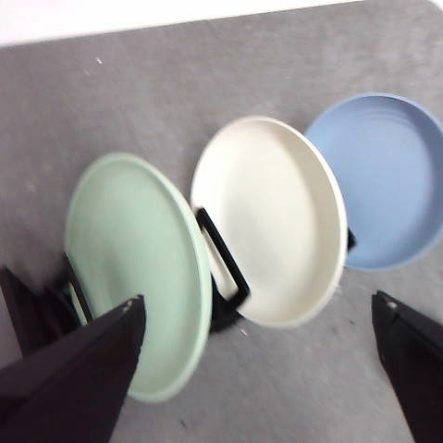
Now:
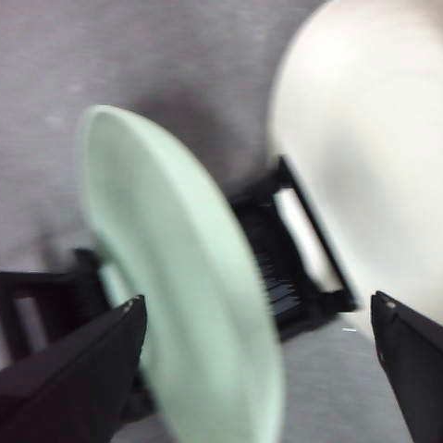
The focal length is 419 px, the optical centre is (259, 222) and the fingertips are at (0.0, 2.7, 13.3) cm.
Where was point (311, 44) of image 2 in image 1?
[217, 148]
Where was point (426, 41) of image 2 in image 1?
[273, 147]
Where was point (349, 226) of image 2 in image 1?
[240, 254]
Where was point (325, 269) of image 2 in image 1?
[226, 283]
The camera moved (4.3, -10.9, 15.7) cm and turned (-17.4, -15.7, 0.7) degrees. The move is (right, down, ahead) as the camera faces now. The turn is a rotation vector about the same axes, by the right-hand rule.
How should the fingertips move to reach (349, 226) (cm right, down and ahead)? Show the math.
In image 1: (240, 254)
Lens distortion: small
Corrected for the turn = (240, 254) rotated by (17.4, 15.7, -0.7) degrees = (358, 123)
Shift in y = 123 - 226 = -103 px
Pixels from centre = 123 - 222 = -99 px
Depth = (focal length * move down - pixels from centre * move ahead) / shift = (419 * (-10.9) - (-99) * 15.7) / (-103) = (-4567.1 - (-1554.3)) / (-103) = -3012.8 / (-103) = 29.3 cm
Right of the camera = (x - centre x) * depth / focal length = (349 - 259) * 29.3 / 419 = 6.3 cm
Down from the camera = (y - centre y) * depth / focal length = (226 - 222) * 29.3 / 419 = 0.3 cm
From the fingertips = (right, down, depth) - fingertips = (6.3, 0.3, 29.3) - (0.0, 2.7, 13.3) = (6.3, -2.4, 16.0) cm
Between the fingers? no
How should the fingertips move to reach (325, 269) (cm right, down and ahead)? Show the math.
In image 1: (226, 283)
Lens distortion: small
Corrected for the turn = (226, 283) rotated by (17.4, 15.7, -0.7) degrees = (343, 154)
Shift in y = 154 - 269 = -115 px
Pixels from centre = 154 - 222 = -68 px
Depth = (focal length * move down - pixels from centre * move ahead) / shift = (419 * (-10.9) - (-68) * 15.7) / (-115) = (-4567.1 - (-1067.6)) / (-115) = -3499.5 / (-115) = 30.4 cm
Right of the camera = (x - centre x) * depth / focal length = (325 - 259) * 30.4 / 419 = 4.8 cm
Down from the camera = (y - centre y) * depth / focal length = (269 - 222) * 30.4 / 419 = 3.4 cm
From the fingertips = (right, down, depth) - fingertips = (4.8, 3.4, 30.4) - (0.0, 2.7, 13.3) = (4.8, 0.7, 17.1) cm
Between the fingers? no
